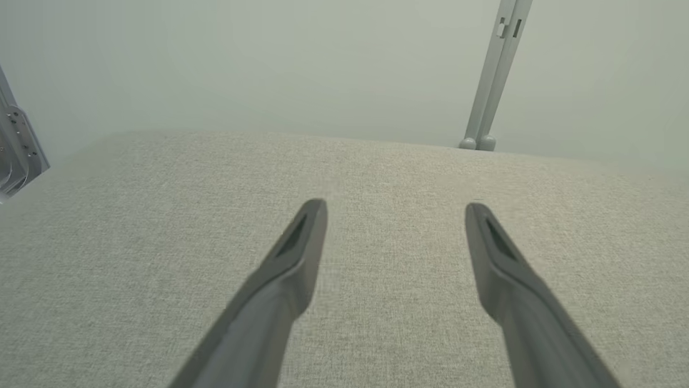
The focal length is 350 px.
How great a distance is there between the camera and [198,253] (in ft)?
0.91

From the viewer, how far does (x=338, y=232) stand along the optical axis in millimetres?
298

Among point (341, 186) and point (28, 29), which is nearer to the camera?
point (341, 186)

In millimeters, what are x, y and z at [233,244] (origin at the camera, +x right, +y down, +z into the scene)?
(-87, 39, 285)

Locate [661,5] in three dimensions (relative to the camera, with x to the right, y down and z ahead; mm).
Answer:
(616, -371, 589)

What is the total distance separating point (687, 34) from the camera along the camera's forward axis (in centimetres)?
61.4

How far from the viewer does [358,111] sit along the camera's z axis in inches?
28.40

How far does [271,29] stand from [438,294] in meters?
0.57

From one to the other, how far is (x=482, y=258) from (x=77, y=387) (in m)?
0.23

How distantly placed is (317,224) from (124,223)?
275mm

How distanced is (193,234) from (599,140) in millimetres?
876

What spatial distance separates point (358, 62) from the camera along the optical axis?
26.19 inches

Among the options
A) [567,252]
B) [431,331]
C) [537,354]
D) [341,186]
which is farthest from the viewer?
[341,186]

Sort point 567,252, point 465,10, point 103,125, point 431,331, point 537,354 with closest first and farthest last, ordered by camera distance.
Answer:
point 537,354
point 431,331
point 567,252
point 465,10
point 103,125

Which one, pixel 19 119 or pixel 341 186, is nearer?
pixel 341 186

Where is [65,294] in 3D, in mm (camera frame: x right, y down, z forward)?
(-187, 67, 248)

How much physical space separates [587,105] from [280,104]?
0.67 meters

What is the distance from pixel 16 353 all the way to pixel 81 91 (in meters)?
0.66

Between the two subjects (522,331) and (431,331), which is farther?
(431,331)

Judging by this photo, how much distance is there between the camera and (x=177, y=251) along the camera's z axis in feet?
0.91

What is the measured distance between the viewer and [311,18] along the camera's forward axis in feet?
2.05

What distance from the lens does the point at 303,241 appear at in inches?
3.34

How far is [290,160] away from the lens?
39.5cm
